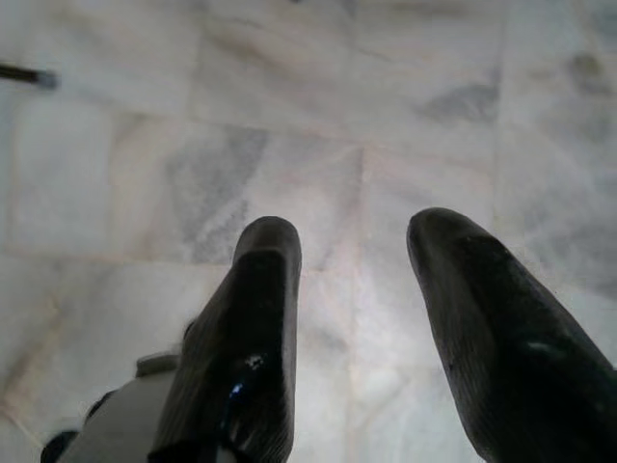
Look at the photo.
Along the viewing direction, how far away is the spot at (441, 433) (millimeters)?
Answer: ~650 mm
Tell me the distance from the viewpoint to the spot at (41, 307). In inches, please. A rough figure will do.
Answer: ~23 in
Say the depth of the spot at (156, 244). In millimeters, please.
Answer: ~629 mm
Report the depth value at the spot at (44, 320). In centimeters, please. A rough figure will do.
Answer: ~58 cm
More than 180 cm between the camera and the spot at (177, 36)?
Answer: no
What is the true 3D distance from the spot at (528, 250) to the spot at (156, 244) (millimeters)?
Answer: ~709 mm
